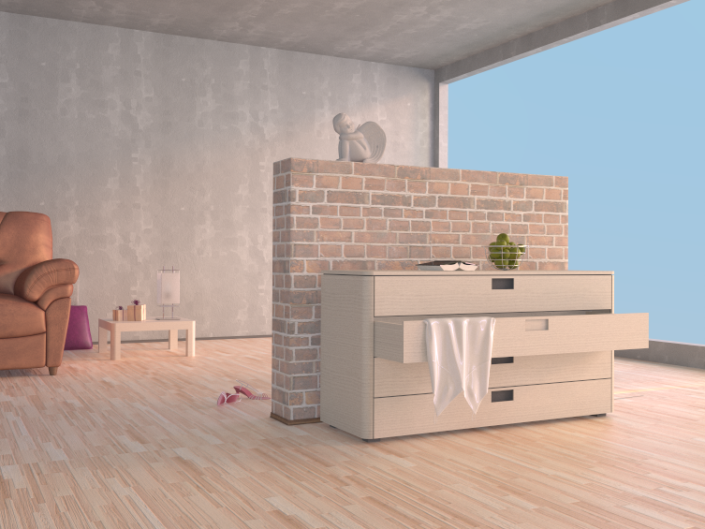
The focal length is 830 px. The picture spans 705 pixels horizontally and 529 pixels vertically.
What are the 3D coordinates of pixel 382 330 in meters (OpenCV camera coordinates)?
(0.11, 0.23, 2.89)

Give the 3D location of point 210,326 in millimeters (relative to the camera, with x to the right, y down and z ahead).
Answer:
(-1167, 508, 6911)

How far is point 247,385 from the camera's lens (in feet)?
13.1

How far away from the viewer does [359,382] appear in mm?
2978

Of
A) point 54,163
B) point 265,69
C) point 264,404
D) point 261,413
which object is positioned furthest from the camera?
point 265,69

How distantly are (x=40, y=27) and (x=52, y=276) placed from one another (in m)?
2.54

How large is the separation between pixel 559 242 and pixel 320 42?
3.71 metres

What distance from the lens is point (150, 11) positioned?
6.15 metres

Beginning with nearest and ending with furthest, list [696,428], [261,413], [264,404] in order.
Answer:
[696,428]
[261,413]
[264,404]

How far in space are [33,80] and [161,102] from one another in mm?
948

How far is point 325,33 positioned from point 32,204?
8.52 ft

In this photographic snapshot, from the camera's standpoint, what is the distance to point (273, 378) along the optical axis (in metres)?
3.45

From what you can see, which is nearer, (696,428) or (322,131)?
(696,428)

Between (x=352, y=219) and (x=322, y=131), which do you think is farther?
(x=322, y=131)

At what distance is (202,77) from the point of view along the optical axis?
6869mm

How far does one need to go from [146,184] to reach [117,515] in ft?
15.8

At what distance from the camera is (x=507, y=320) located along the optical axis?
2941 millimetres

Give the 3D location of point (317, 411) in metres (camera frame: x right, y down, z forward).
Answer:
(-0.14, 0.59, 3.35)

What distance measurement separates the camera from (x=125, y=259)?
6615 mm

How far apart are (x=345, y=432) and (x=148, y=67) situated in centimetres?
445

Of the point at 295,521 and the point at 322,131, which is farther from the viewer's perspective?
the point at 322,131

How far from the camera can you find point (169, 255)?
22.2ft

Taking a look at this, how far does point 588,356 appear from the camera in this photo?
3376 mm
